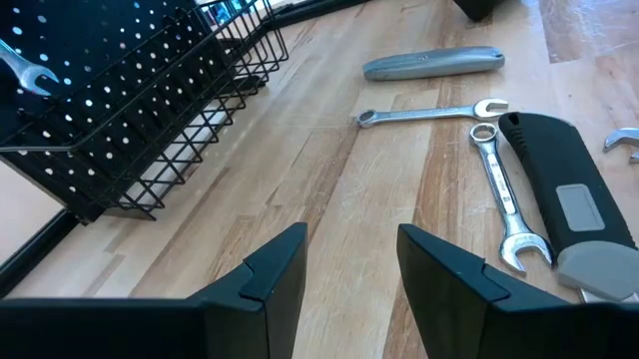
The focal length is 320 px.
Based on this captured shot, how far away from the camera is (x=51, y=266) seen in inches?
13.43

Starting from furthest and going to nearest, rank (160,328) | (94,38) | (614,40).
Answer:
(94,38) > (614,40) > (160,328)

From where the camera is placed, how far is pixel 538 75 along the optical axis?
273 mm

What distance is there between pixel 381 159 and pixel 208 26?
1.183 ft

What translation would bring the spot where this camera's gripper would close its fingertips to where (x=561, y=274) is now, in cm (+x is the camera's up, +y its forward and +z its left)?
(-2.4, 4.0, -10.1)

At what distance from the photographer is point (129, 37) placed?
37.3 cm

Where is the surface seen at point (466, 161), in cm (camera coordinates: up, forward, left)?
(1.6, 23.4, -10.5)

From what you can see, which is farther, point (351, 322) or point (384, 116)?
point (384, 116)

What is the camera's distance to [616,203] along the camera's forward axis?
0.565ft

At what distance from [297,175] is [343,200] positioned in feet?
0.21

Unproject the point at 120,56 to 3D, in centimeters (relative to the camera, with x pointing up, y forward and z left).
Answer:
(14.3, 36.3, 22.9)

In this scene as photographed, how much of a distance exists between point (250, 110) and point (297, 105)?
79mm

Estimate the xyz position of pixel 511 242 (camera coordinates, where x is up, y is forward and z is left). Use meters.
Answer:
(-0.033, 0.175, -0.103)

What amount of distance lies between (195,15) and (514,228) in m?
0.47

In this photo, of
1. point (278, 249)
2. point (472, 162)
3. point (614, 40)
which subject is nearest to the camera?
point (278, 249)

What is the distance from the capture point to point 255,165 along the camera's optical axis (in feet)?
1.11

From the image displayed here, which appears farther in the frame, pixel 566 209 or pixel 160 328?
pixel 566 209

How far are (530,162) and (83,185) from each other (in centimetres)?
39.2

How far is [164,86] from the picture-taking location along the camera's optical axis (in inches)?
16.02

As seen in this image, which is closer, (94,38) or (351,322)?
(351,322)

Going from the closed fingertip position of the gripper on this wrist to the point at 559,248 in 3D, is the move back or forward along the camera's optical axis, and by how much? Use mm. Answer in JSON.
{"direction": "forward", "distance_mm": 44}

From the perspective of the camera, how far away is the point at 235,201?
0.30 meters

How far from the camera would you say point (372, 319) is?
0.578ft

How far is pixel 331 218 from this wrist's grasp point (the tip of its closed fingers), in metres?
0.13

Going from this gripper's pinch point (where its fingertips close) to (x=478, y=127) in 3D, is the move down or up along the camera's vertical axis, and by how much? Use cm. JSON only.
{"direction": "up", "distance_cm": 6.2}

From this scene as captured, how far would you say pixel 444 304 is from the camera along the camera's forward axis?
0.07 metres

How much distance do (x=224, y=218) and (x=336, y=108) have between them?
0.17 m
